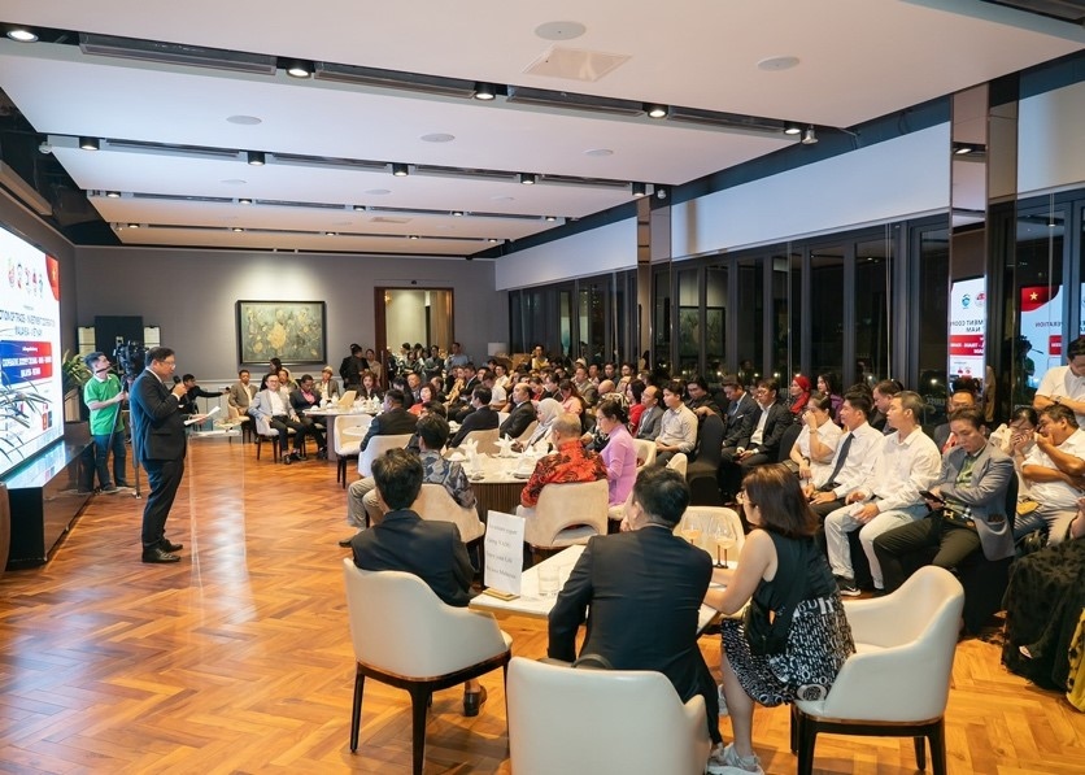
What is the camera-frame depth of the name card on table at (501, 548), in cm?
310.7
